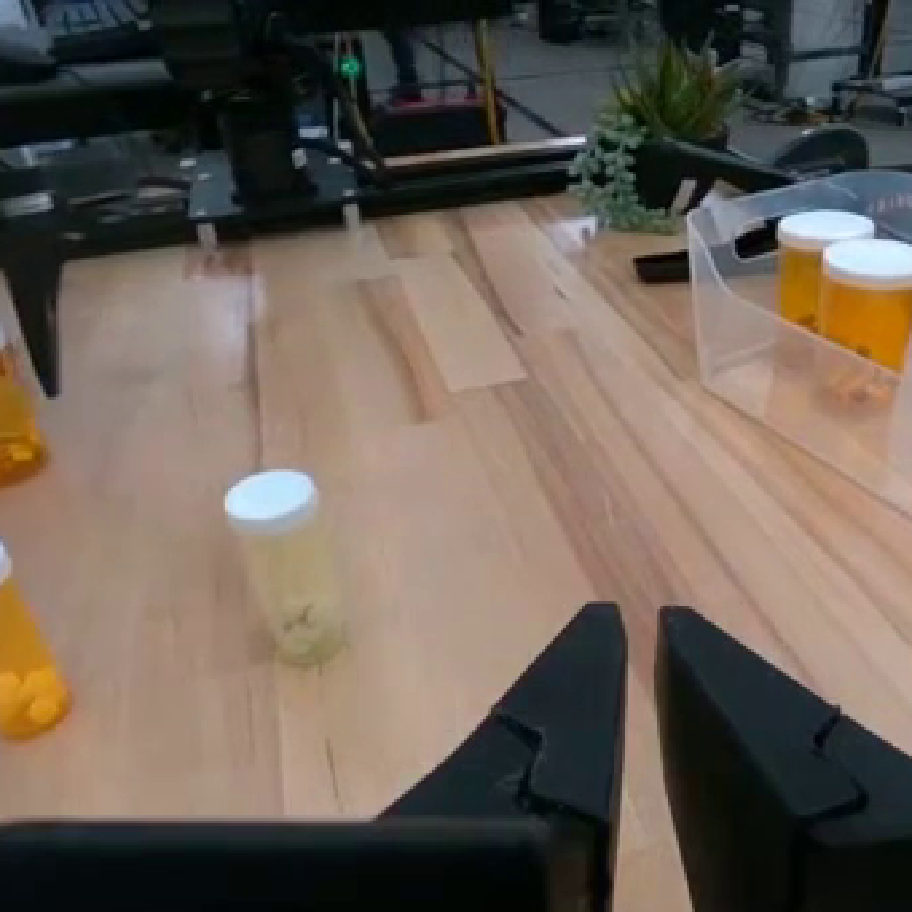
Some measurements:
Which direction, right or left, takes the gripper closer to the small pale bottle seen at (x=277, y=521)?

left

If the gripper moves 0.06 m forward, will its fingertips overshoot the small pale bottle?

no

